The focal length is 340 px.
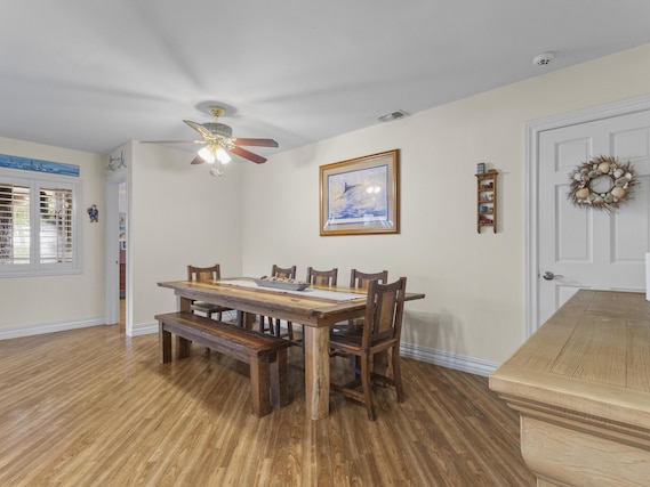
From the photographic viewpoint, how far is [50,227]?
4.66 m

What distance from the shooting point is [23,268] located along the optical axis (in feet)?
14.6

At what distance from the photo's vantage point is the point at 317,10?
2006 millimetres

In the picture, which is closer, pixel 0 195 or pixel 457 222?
pixel 457 222

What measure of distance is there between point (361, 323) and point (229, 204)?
3302 mm

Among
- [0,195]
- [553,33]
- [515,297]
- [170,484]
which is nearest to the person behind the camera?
[170,484]

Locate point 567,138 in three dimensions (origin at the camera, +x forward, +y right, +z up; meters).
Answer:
(2.61, 1.85, 0.80)

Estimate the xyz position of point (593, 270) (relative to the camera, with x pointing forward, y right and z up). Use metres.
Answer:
(2.50, 1.97, -0.20)

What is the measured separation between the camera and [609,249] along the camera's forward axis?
244 cm

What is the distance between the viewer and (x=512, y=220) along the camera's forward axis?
9.43 feet

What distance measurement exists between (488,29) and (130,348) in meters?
4.43

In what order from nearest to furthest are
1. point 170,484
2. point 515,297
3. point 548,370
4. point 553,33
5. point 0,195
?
point 548,370 < point 170,484 < point 553,33 < point 515,297 < point 0,195

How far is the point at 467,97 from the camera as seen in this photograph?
123 inches

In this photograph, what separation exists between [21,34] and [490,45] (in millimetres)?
3051

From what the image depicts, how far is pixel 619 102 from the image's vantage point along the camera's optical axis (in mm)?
2394

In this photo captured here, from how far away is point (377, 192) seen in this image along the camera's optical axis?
381 centimetres

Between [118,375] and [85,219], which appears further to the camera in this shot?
[85,219]

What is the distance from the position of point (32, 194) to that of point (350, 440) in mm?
5010

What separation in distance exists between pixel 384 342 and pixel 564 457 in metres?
1.94

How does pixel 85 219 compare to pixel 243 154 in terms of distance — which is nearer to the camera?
pixel 243 154

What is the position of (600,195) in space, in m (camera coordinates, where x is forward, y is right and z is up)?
(2.43, 1.96, 0.34)

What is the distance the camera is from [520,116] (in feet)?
9.32

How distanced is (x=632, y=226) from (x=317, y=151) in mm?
3256
